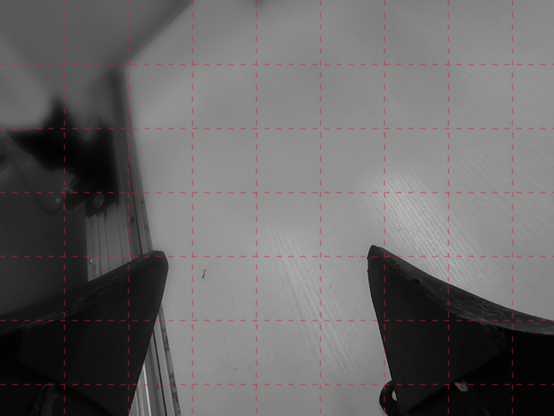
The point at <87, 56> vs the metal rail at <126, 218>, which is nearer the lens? metal rail at <126, 218>
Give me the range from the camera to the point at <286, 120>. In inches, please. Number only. 17.4
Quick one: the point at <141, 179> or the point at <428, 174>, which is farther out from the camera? point at <141, 179>
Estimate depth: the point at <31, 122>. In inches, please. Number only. 19.5
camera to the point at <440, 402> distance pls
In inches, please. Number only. 3.3
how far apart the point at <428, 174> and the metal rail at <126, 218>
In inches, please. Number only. 17.0
